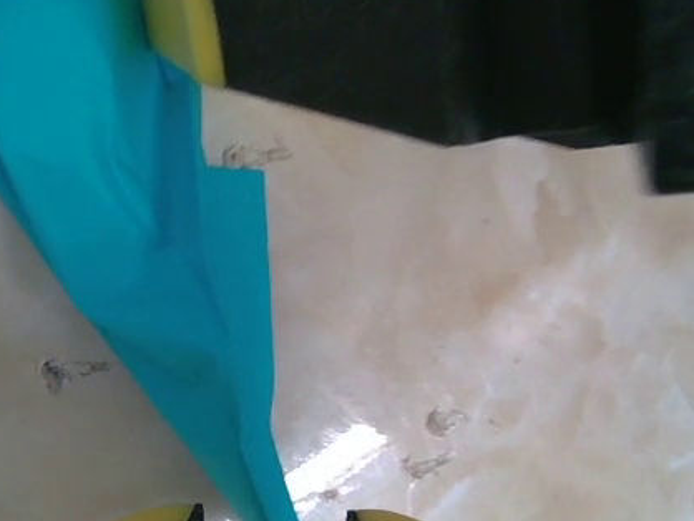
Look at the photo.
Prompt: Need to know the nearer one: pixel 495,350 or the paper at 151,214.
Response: It looks like the paper at 151,214 is nearer.

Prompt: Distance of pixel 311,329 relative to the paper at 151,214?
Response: Roughly 4.0 cm in a straight line.

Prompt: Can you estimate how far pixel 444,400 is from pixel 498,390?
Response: Straight line: 1.5 cm.

